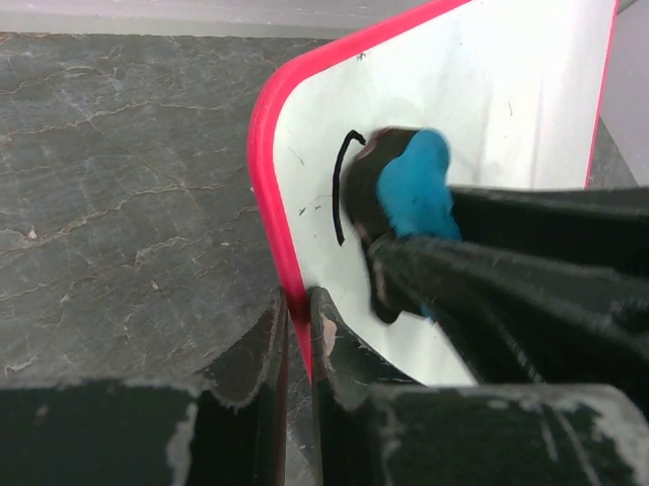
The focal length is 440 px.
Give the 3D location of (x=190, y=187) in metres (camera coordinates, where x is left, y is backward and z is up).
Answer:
(0.101, -0.323, 0.041)

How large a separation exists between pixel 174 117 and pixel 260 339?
28.6cm

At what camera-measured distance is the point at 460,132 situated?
20.7 cm

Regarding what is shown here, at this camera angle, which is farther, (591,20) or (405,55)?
(591,20)

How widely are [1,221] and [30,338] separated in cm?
7.4

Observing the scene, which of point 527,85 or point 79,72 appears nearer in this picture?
point 527,85

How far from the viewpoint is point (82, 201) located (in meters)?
0.282

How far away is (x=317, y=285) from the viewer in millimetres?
144

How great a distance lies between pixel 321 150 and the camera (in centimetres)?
13.2

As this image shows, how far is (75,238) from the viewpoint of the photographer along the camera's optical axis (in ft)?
0.893

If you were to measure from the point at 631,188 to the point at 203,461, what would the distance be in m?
0.139

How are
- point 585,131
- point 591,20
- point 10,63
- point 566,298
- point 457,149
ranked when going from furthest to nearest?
1. point 585,131
2. point 591,20
3. point 10,63
4. point 457,149
5. point 566,298

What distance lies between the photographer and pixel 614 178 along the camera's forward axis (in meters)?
0.669

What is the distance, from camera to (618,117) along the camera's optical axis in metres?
0.729

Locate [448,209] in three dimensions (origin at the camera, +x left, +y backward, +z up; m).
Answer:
(-0.042, -0.152, 0.012)

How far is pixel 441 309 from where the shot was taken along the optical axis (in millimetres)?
148

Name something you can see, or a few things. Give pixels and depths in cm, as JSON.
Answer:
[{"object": "thin black curved stroke", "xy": [337, 186], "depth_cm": 14.2}, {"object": "blue eraser", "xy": [412, 182], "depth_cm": 13.9}]

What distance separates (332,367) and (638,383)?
0.243 feet
